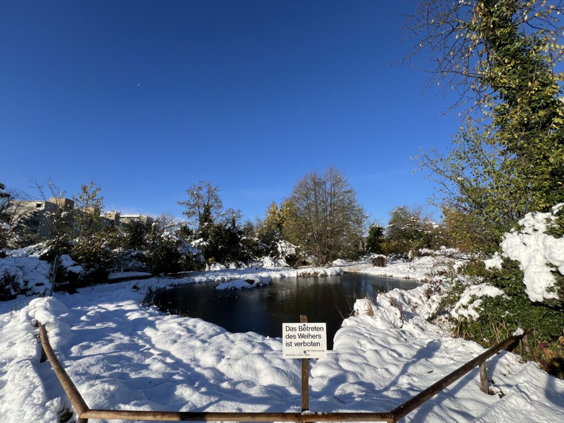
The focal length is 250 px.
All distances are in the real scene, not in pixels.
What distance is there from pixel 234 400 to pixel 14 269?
32.7 ft

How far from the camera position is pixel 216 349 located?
5309mm

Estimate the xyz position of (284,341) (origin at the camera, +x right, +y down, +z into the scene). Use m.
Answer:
(0.03, 1.39, 2.69)

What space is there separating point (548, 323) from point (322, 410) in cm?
408

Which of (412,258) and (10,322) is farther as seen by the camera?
(412,258)

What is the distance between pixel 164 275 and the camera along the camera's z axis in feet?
64.7

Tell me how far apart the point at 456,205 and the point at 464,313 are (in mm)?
2798

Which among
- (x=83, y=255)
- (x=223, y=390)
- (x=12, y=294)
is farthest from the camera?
(x=83, y=255)

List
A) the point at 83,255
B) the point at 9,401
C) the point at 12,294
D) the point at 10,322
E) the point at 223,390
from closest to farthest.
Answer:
the point at 9,401, the point at 223,390, the point at 10,322, the point at 12,294, the point at 83,255

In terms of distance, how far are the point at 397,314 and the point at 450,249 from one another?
3069 millimetres

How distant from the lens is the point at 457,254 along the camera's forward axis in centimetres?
729

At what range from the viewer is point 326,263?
26188 mm

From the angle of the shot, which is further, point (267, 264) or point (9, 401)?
point (267, 264)

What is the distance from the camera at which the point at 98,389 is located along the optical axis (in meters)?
3.02

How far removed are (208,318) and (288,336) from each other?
25.5 ft

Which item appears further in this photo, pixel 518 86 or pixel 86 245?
pixel 86 245

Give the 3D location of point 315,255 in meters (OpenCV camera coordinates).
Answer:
(3.60, 4.66, 26.73)

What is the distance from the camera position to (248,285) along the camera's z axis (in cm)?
1653

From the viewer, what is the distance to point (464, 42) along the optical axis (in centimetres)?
444

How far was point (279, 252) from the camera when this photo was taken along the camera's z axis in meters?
29.4

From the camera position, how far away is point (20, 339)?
14.8ft

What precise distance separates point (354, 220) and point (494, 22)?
867 inches

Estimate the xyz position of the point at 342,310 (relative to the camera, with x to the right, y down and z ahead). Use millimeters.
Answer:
(2488, 4041, 10273)
